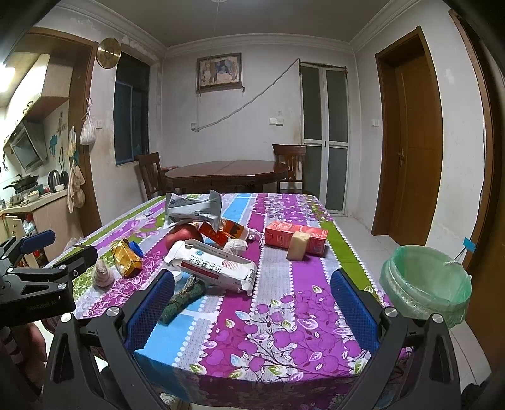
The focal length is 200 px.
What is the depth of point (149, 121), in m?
2.10
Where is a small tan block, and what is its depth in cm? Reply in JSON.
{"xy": [299, 244], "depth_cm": 33.6}
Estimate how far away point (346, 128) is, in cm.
213.7
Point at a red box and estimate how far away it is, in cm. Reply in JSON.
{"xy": [277, 232], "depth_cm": 38.8}
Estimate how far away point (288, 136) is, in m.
2.20
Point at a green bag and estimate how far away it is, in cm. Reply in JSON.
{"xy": [411, 275], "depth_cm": 36.9}
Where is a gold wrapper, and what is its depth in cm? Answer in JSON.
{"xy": [128, 264], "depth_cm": 28.9}
